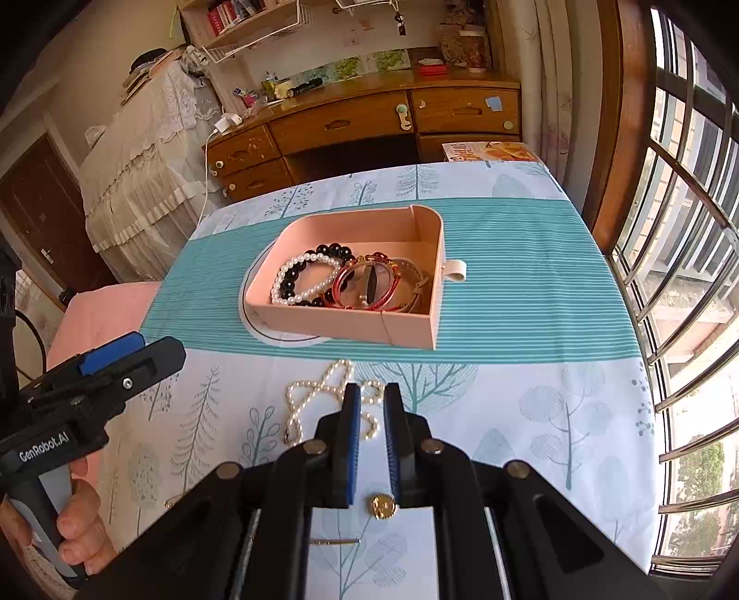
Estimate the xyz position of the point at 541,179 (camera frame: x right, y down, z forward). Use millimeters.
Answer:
(250, -203, 323)

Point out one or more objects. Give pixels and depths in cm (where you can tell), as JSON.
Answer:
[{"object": "pink tray", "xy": [418, 221], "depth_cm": 27.5}, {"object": "red-gold bangle", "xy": [365, 281]}, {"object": "pearl bracelet", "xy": [300, 277]}, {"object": "pearl necklace", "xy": [318, 387]}]

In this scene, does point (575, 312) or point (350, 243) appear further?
point (350, 243)

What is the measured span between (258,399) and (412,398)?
140mm

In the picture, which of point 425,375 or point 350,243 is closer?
point 425,375

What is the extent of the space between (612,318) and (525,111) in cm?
75.3

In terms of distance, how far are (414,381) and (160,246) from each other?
1636mm

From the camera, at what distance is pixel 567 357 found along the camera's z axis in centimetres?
19.0

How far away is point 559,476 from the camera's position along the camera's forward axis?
5.67 inches

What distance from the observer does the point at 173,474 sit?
20.9cm

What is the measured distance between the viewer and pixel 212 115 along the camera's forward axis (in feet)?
2.943

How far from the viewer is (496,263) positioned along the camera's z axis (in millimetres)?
259

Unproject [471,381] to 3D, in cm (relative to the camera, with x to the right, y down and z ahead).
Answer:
(7.7, 4.9, 20.4)

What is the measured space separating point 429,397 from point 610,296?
0.208 metres

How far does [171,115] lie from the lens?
758 mm

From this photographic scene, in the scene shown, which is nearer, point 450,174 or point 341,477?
point 341,477

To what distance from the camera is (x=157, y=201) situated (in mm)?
984

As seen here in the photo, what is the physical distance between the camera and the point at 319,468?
73 mm
